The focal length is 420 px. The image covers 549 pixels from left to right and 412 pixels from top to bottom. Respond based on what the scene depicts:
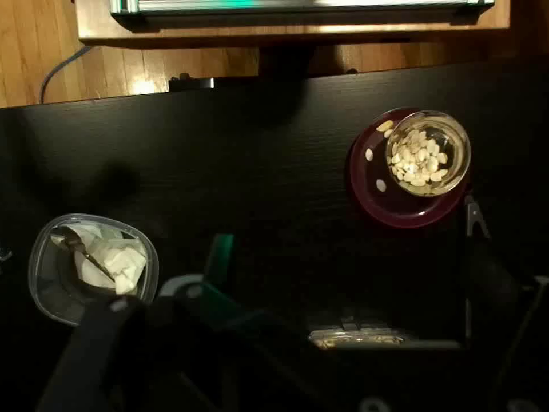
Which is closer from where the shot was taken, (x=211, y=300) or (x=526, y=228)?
(x=211, y=300)

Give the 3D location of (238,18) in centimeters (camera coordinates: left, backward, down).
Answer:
(4.7, -53.9, -24.1)

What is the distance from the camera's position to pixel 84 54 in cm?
125.5

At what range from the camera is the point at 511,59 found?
25.54 inches

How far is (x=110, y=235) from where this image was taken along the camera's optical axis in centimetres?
61.4

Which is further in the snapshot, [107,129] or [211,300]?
[107,129]

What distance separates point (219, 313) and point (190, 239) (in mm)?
565

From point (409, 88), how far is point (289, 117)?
19.1cm

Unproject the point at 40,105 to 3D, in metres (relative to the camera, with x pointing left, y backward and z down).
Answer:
(0.356, -0.632, -0.153)

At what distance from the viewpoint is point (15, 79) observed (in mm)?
1260

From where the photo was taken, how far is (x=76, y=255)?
636mm

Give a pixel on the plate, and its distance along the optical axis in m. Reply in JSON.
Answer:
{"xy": [396, 214], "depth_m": 0.654}

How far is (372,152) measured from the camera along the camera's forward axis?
645 millimetres

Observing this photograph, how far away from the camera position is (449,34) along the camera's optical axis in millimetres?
624

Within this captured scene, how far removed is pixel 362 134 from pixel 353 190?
8.7 cm

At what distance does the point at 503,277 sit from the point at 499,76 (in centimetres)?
62.6

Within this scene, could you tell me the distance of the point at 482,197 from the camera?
26.22 inches

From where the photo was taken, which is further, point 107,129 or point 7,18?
point 7,18
